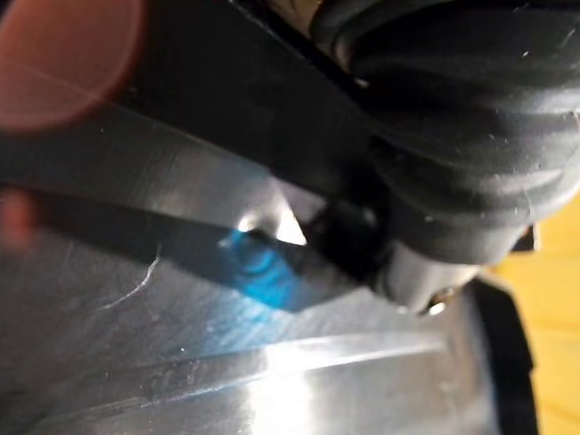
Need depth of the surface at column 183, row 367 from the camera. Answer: approximately 8 centimeters
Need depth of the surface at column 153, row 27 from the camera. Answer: approximately 9 centimeters
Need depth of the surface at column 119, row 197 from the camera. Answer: approximately 8 centimeters
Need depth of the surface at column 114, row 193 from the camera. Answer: approximately 8 centimeters
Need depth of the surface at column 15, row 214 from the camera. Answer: approximately 7 centimeters
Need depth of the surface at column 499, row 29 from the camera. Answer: approximately 5 centimeters
